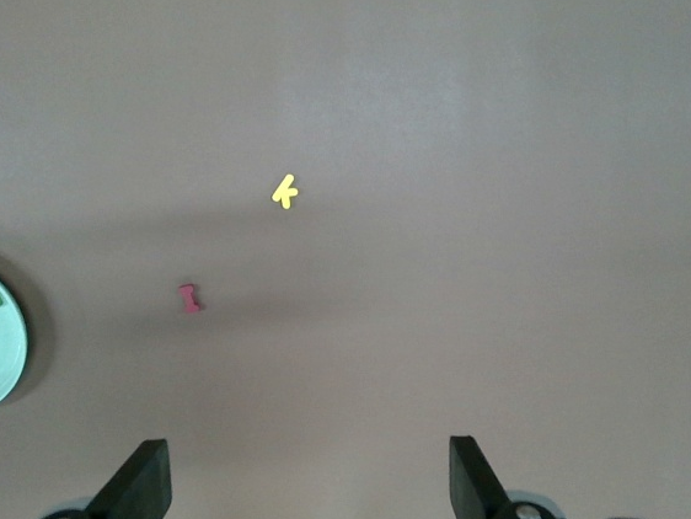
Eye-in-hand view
sensor-to-surface at <598, 143> distance (inches): 20.9
deeper object, the surface at <674, 507> vs the surface at <139, 185>: surface at <674, 507>
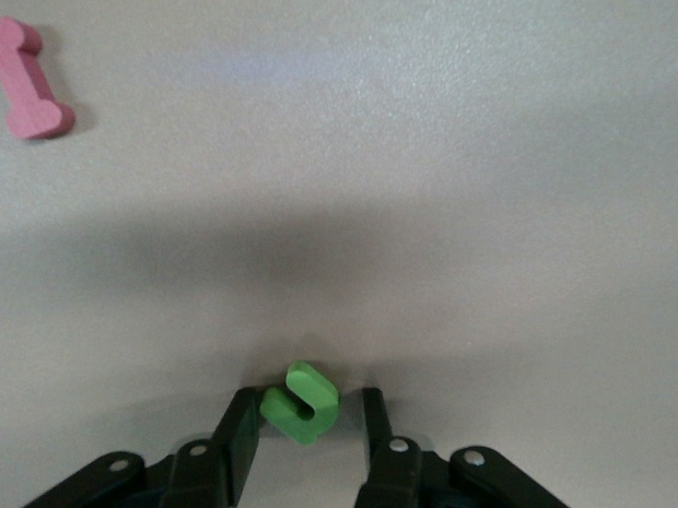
sensor-to-surface at <45, 444> distance (inches): 6.2
